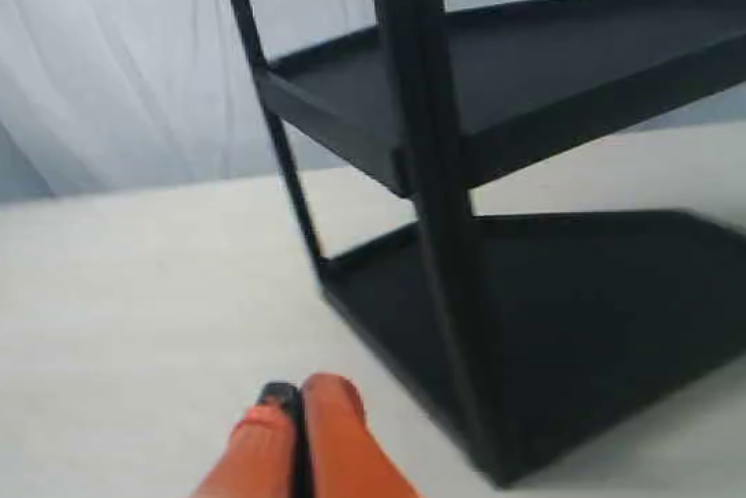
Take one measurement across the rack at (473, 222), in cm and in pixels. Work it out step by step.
True span ≈ 26.5 cm
Edge pixels: (480, 8), (480, 472)
Apparent span = 472 - 8 = 464 px
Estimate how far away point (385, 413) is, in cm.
39.7
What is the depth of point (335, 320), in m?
0.488
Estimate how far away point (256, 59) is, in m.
0.427
